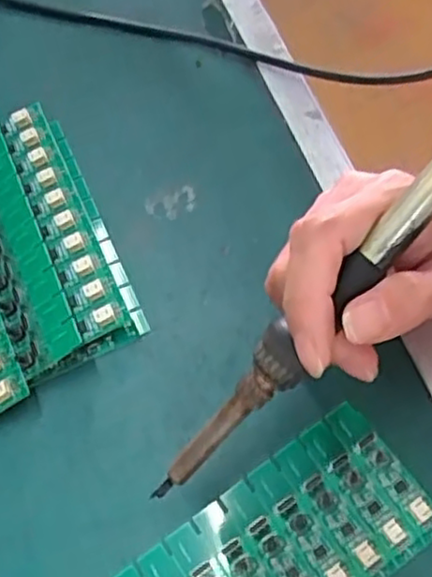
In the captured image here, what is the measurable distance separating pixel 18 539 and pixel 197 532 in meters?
0.076

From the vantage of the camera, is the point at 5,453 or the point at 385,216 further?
the point at 5,453

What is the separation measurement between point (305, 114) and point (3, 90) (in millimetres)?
171

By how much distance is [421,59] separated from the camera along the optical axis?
166.4 centimetres

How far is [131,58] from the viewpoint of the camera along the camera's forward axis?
39.5 centimetres

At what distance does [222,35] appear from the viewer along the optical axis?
0.395 m

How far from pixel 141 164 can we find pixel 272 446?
0.164 metres

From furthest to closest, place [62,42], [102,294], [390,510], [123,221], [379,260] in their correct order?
[62,42] > [123,221] > [102,294] > [390,510] > [379,260]

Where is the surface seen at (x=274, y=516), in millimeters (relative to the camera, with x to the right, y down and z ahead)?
(24, 94, 283)

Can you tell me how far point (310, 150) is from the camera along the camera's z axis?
1.164ft

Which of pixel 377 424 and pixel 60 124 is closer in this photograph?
pixel 377 424

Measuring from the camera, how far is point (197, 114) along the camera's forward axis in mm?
375

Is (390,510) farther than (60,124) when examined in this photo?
No

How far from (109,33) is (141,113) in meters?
0.061

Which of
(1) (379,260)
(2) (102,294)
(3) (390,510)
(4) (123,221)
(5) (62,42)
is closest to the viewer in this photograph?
(1) (379,260)

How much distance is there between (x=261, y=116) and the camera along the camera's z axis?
0.369 metres

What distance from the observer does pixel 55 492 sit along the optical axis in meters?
0.295

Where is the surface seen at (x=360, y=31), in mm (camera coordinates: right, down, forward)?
(340, -607, 1631)

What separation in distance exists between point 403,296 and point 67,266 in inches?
6.40

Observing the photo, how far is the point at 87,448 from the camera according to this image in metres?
0.301

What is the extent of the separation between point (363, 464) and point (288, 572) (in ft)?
0.174

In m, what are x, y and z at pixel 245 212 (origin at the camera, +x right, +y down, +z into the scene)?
(0.015, -0.038, 0.344)

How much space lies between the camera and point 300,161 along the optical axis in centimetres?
35.3
